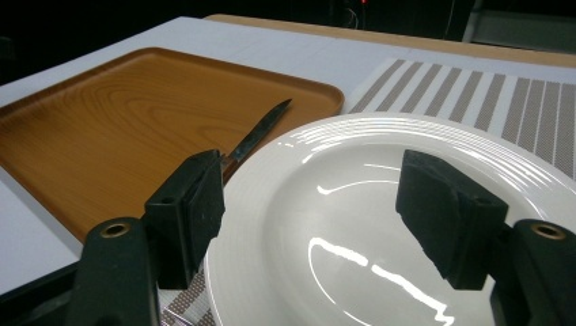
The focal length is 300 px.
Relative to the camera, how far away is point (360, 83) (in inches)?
13.85

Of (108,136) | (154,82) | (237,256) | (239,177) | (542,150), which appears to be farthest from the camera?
(154,82)

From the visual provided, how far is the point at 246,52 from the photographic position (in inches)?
18.34

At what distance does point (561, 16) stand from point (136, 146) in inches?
68.52

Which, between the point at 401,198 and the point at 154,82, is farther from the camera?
the point at 154,82

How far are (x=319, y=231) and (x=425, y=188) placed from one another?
0.117 m

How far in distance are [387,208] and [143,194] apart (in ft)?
0.625

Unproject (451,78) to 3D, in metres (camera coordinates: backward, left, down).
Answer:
(-0.341, -0.191, -0.098)

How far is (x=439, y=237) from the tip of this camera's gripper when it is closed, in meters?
0.048

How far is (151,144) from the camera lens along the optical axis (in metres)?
0.292

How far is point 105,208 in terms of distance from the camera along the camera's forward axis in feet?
0.768

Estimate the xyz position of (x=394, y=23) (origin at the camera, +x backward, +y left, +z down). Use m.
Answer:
(-1.655, -0.604, -0.783)

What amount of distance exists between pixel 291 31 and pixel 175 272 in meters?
0.514

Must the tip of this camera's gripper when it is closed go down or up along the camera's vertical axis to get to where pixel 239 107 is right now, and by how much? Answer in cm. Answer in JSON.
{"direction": "up", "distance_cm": 6.8}

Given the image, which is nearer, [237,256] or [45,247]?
[237,256]

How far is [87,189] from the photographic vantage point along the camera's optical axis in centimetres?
25.2

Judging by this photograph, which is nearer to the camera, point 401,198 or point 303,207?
point 401,198

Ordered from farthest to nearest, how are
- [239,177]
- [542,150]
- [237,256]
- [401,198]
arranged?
[542,150], [239,177], [237,256], [401,198]

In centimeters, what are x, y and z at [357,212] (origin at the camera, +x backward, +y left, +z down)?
(-20.3, -4.8, 3.4)

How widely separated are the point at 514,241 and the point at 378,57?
38.2cm

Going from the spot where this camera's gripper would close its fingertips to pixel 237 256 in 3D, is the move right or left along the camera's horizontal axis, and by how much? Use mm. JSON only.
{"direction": "left", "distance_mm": 36}

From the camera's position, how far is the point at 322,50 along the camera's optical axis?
0.440 metres

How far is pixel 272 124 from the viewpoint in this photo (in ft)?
0.959

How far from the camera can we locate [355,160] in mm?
225

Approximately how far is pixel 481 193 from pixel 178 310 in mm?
166

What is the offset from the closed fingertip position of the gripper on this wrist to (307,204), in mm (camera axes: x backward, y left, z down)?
(-95, -5, 23)

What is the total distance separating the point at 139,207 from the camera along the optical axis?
0.758ft
